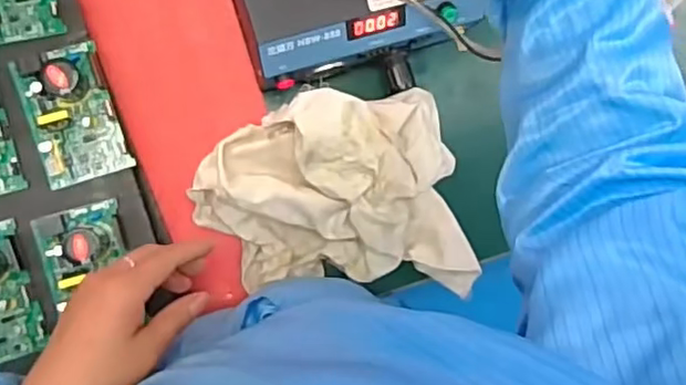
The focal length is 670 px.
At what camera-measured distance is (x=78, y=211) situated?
22.06 inches

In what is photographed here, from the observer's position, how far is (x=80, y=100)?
55.6cm

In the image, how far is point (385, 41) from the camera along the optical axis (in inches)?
23.55

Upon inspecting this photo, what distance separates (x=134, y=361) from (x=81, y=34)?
30.0cm

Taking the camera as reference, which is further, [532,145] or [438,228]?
[438,228]

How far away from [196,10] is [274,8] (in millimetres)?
114

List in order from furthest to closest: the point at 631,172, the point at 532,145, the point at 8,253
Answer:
the point at 8,253, the point at 532,145, the point at 631,172

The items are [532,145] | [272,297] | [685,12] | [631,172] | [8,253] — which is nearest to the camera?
[631,172]

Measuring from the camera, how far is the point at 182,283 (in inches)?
20.16

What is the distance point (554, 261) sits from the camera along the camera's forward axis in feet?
1.06

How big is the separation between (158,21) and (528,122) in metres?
0.40

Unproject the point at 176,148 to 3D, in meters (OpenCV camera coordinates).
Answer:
(-0.165, -0.043, 0.665)

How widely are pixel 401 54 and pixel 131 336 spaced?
0.36 metres

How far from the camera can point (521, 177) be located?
0.41 meters

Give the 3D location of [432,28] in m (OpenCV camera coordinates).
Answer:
(0.080, -0.147, 0.602)

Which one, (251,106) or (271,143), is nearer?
(271,143)

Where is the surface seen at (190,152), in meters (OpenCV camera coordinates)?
(-0.149, -0.040, 0.658)

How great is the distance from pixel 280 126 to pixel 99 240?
175 millimetres

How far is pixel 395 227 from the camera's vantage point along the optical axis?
1.927 feet

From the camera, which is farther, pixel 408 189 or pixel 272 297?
pixel 408 189

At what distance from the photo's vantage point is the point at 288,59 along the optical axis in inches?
22.57

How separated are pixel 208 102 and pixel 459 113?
0.822 feet

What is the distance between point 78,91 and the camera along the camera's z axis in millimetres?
554
